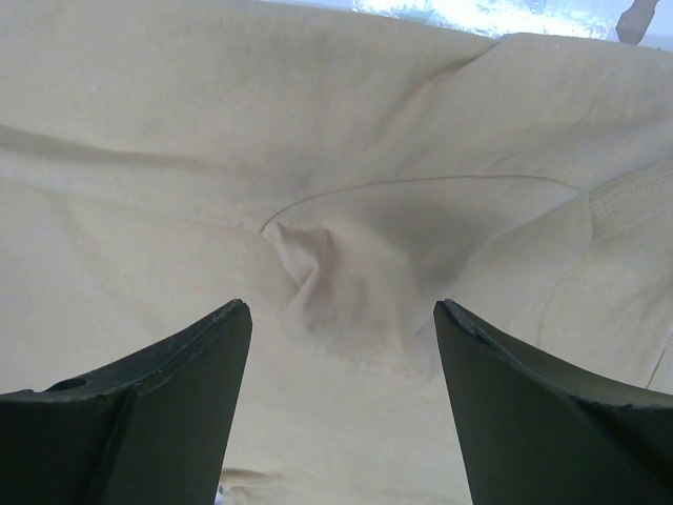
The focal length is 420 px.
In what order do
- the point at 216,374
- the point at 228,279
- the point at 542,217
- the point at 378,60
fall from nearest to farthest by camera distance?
1. the point at 216,374
2. the point at 378,60
3. the point at 542,217
4. the point at 228,279

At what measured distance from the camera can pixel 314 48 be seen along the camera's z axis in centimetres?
18.0

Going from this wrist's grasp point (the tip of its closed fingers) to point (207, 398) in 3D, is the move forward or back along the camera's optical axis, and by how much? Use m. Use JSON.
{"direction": "back", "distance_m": 0.045}

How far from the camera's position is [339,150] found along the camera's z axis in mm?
199

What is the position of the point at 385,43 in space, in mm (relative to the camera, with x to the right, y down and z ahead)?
(17, -92, 175)

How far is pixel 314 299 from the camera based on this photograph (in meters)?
0.239

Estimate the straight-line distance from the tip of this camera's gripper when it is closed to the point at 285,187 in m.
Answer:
0.087

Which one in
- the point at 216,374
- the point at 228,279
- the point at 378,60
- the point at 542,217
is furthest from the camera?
the point at 228,279

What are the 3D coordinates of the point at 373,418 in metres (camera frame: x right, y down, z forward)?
(0.019, 0.106, 0.275)

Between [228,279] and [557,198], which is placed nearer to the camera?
[557,198]

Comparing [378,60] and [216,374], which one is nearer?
[216,374]

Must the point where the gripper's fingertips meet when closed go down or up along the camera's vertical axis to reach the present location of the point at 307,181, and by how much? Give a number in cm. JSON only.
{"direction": "up", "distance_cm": 5.7}

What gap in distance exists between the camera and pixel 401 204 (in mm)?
207

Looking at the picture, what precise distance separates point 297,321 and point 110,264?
11.7 cm

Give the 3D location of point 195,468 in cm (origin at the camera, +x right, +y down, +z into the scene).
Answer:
(-3.5, 4.9, 9.6)

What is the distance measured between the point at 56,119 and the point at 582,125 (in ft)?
0.834

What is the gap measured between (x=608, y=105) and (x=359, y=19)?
11.2 centimetres

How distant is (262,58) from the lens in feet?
0.604

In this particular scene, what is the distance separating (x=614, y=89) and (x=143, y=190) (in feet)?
0.753

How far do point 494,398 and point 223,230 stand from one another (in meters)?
0.174

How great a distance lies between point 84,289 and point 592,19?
0.302 meters

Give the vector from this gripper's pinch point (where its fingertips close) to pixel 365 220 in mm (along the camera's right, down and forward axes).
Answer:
(12, -38, 64)

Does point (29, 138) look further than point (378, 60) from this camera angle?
Yes

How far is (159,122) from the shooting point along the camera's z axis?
20.3 cm

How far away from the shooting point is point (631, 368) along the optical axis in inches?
9.12

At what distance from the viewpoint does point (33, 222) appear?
241mm

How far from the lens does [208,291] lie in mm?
247
